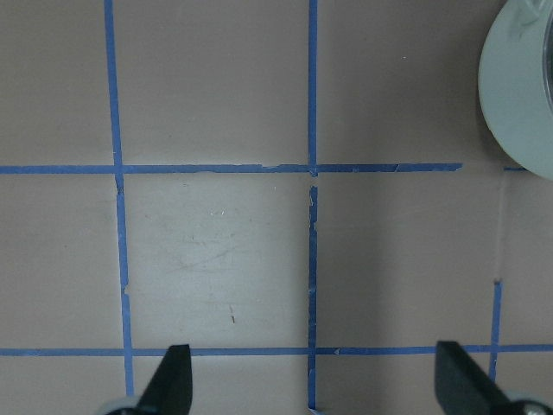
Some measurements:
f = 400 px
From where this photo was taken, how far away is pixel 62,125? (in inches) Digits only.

19.0

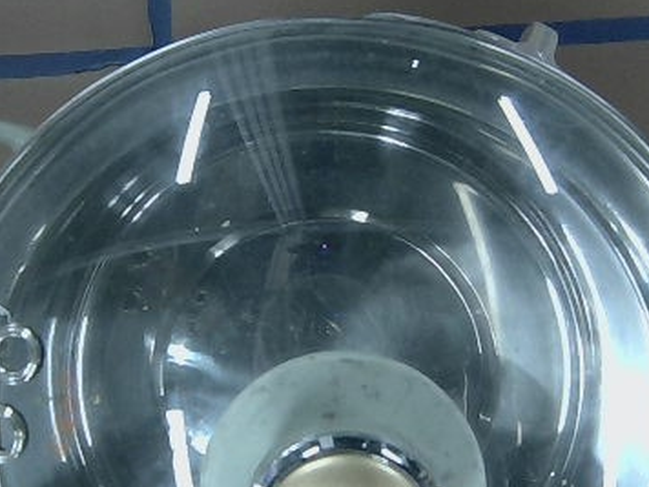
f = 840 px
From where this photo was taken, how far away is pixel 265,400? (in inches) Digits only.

7.9

